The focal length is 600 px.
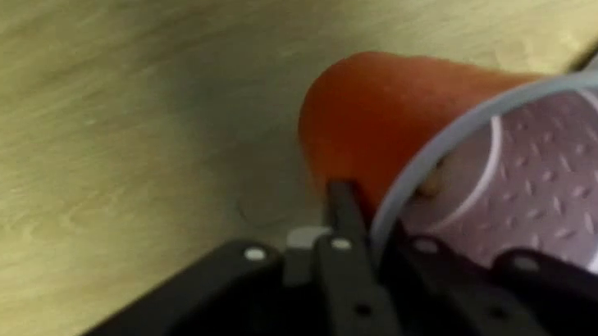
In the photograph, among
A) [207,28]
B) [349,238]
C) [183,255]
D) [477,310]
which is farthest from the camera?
[183,255]

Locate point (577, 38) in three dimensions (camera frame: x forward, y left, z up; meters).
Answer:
(0.342, -0.148, 0.070)

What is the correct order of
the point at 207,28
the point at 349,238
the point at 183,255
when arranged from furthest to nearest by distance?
the point at 183,255
the point at 207,28
the point at 349,238

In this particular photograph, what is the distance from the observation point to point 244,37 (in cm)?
31.4

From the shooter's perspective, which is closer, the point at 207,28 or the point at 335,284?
the point at 335,284

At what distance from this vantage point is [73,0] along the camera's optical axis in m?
0.292

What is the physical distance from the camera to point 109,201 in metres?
0.355

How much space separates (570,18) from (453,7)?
2.51 inches

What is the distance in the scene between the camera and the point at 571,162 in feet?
0.648

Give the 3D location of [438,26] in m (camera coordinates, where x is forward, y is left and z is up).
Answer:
(0.327, -0.072, 0.075)

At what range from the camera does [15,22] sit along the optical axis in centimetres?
29.2

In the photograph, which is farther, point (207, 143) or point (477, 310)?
point (207, 143)

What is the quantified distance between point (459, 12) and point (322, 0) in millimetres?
73

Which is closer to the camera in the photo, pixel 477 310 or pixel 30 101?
pixel 477 310

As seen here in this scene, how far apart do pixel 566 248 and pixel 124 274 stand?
0.277 m

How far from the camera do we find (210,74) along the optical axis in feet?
1.057

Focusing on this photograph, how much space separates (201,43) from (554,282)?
9.19 inches

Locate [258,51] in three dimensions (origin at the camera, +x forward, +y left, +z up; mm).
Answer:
(320, 22, 62)

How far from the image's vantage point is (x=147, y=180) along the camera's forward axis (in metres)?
0.351

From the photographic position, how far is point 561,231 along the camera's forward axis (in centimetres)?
19.9

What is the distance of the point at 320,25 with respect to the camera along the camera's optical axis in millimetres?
317

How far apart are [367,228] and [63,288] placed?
0.300 meters

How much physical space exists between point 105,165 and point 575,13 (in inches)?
10.60
